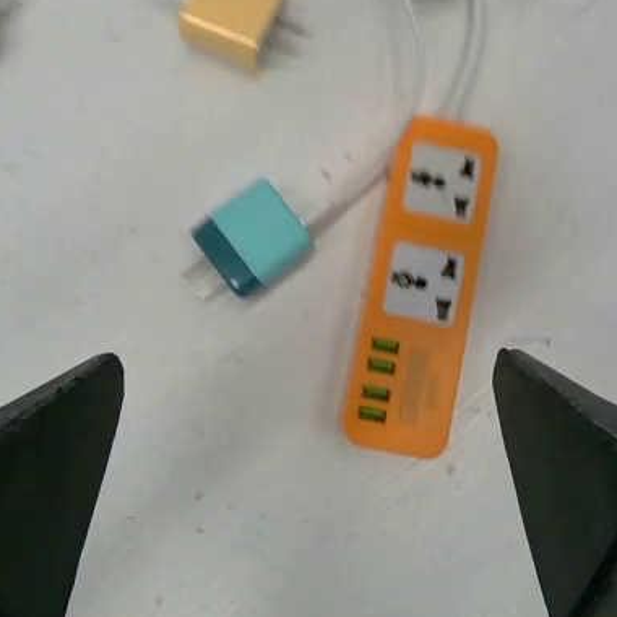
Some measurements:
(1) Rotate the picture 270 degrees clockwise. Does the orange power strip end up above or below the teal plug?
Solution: above
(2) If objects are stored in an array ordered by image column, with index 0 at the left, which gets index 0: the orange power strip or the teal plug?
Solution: the teal plug
